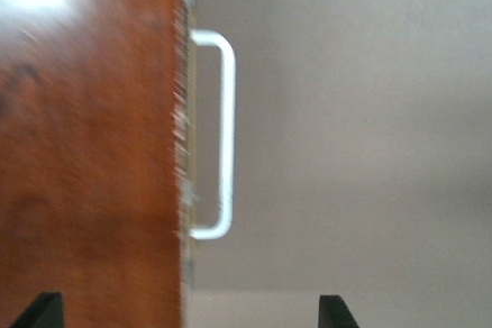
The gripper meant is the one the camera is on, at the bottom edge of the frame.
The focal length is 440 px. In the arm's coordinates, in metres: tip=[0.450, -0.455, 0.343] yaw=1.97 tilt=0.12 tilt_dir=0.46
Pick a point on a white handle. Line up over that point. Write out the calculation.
White handle: at (203, 37)
Spot straight below the gripper: (206, 144)
Error right in the picture: about 0.003 m
Error up in the picture: about 0.113 m
Picture right, in the arm's axes = (cos(yaw), sin(yaw)) = (cos(1.97), sin(1.97)) = (-0.389, 0.921)
Picture up, in the arm's axes = (-sin(yaw), cos(yaw)) = (-0.921, -0.389)
Move = error right * picture right + error up * picture up = 0.003 * (-0.389, 0.921) + 0.113 * (-0.921, -0.389) = (-0.105, -0.041) m
Goal = tip + move = (0.450, -0.455) + (-0.105, -0.041) = (0.345, -0.496) m
Distance to move = sqrt((-0.105)^2 + (-0.041)^2) = 0.113 m
Lined up to begin with (within 0.02 m)? 0.113 >= 0.02, so no
